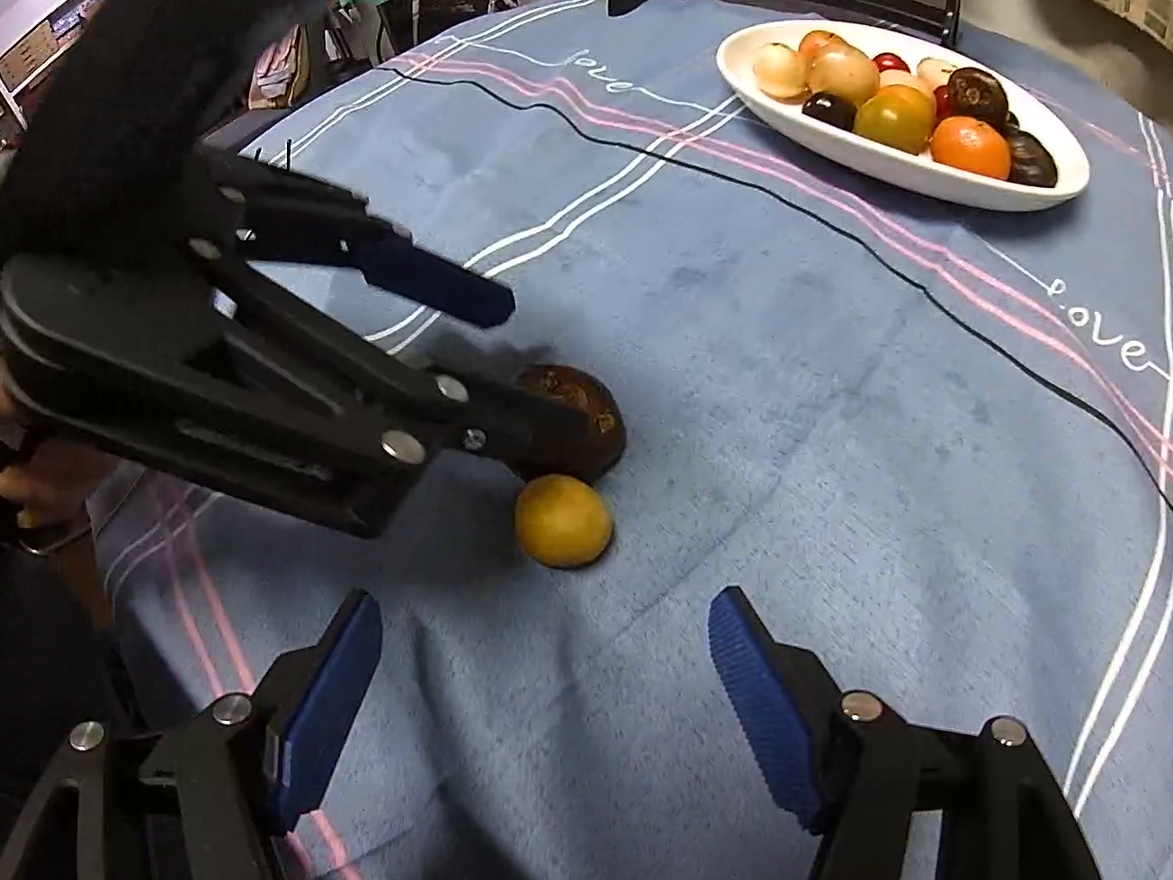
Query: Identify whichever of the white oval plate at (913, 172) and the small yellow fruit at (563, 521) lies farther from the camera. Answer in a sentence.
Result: The white oval plate is more distant.
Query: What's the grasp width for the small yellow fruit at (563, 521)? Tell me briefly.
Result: 27 mm, roughly.
